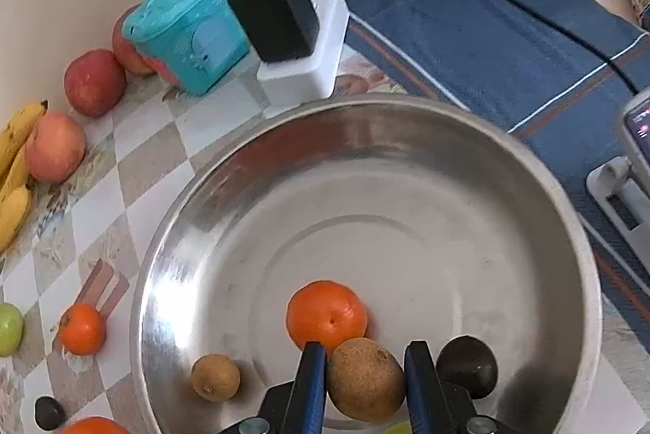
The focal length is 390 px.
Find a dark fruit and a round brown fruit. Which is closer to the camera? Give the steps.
Dark fruit: at (467, 366), depth ~ 15.5 cm
Round brown fruit: at (367, 380), depth ~ 10.9 cm
Compare the depths: 10.9 < 15.5
Closer: round brown fruit
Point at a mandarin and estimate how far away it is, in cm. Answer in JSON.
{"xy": [326, 316], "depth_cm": 17.0}
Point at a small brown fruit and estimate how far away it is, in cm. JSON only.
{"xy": [214, 375], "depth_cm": 18.1}
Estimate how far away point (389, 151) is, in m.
0.219
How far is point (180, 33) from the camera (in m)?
0.245
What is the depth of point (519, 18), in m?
0.258
